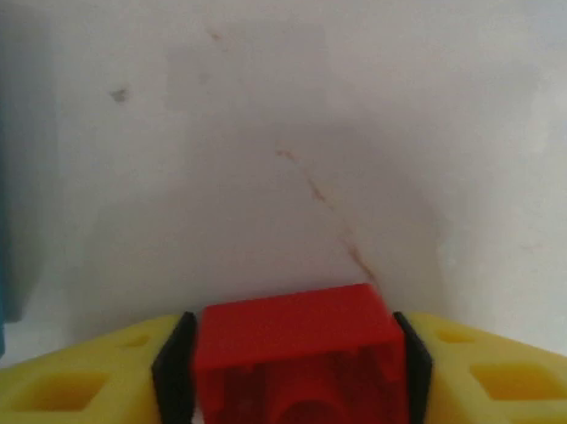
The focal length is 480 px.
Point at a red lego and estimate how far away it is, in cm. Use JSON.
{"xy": [297, 366], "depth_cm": 7.3}
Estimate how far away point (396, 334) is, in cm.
7.5
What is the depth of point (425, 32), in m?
0.09
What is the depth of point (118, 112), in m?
0.09
